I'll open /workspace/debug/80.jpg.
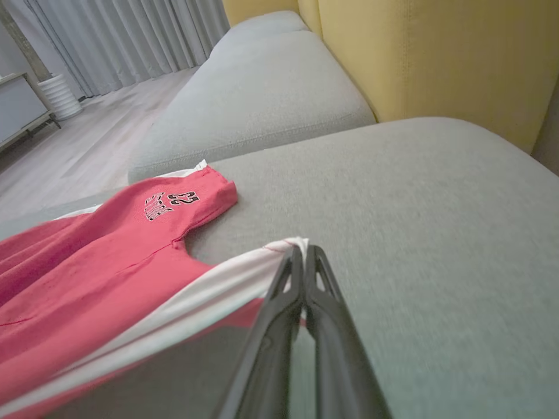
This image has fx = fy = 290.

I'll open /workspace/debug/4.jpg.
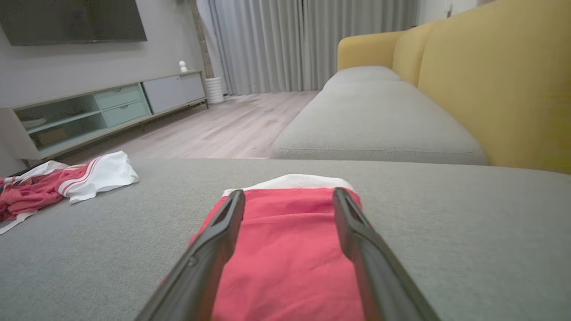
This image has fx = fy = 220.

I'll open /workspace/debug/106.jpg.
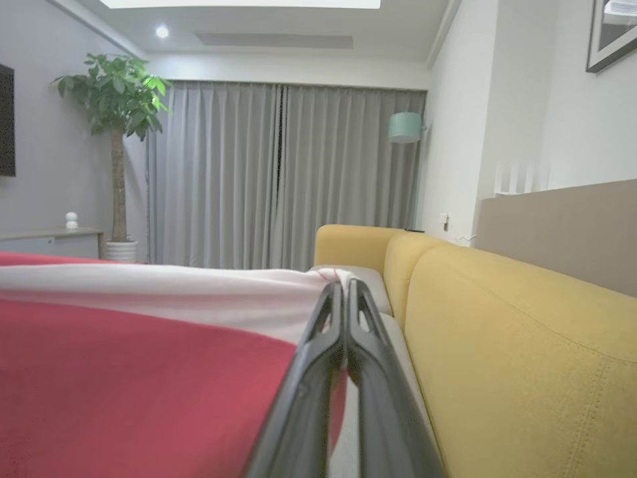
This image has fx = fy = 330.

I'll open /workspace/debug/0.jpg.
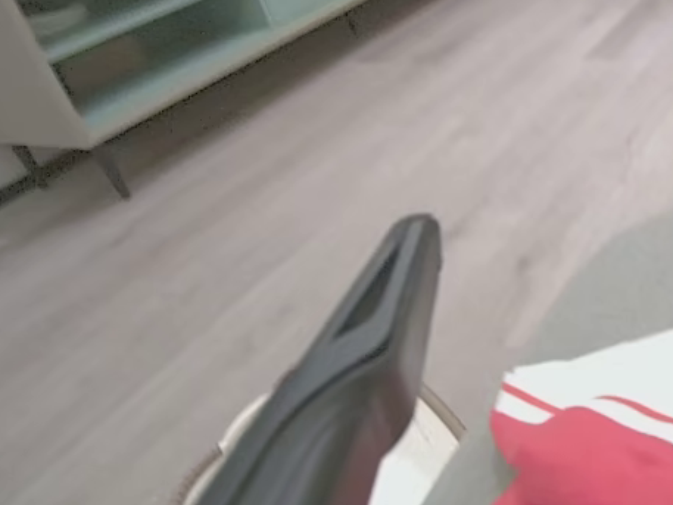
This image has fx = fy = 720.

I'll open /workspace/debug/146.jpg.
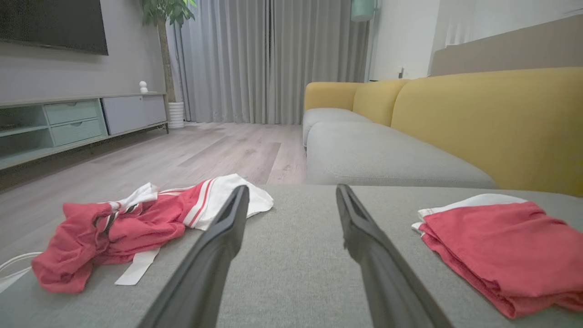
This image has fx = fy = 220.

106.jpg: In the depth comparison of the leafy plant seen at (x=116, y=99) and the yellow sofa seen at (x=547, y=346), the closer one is the yellow sofa.
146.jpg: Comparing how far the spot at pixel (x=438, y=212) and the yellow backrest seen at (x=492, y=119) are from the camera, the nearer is the spot at pixel (x=438, y=212).
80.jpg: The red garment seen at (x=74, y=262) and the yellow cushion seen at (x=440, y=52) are 56.5 cm apart.
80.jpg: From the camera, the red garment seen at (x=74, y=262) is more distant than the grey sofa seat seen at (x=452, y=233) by 4.0 cm.
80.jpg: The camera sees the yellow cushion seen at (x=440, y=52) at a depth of 45.3 cm.
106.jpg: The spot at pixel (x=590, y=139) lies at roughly 113.6 cm from the camera.
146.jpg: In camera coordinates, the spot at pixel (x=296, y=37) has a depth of 334.1 cm.
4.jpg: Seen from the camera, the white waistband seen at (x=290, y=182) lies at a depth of 24.7 cm.
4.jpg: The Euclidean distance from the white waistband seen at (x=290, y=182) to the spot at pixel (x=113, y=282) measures 21.0 cm.
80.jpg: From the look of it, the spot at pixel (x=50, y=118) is 273.1 cm from the camera.
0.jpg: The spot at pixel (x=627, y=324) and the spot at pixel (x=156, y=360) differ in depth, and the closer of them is the spot at pixel (x=627, y=324).
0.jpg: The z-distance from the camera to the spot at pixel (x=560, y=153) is 128.7 cm.
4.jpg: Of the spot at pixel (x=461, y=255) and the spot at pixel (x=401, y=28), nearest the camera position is the spot at pixel (x=461, y=255).
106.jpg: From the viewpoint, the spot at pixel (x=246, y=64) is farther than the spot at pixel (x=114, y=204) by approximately 47.2 cm.
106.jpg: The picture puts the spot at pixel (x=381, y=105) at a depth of 344.9 cm.
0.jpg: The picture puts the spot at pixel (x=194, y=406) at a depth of 109.5 cm.
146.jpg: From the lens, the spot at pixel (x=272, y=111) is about 371.0 cm away.
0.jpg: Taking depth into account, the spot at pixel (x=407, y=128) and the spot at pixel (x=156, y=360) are 70.7 cm apart.
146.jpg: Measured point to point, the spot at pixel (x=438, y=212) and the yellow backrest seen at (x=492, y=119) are 69.4 cm apart.
